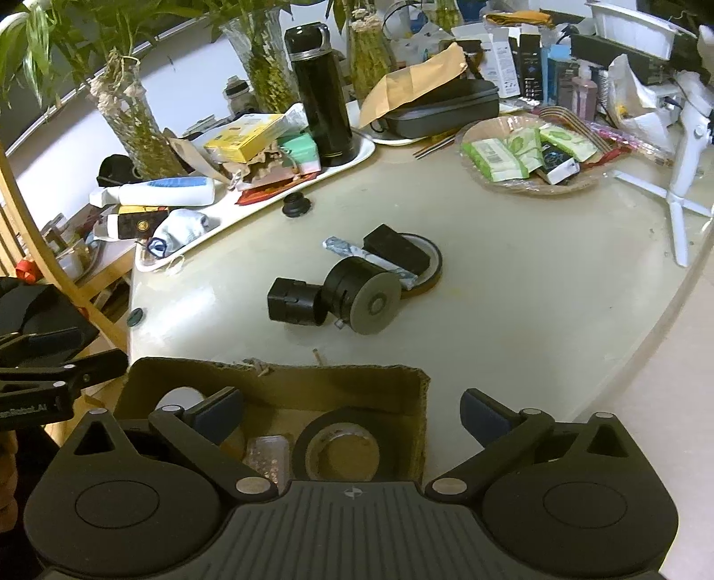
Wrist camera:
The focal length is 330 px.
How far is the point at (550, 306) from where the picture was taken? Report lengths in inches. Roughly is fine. 11 in
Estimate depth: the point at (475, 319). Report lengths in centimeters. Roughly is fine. 29 cm
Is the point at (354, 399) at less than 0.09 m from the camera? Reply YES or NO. NO
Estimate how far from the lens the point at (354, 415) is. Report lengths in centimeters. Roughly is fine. 23 cm
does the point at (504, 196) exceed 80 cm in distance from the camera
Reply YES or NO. NO
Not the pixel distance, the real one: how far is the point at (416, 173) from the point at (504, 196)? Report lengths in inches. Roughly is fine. 5 in
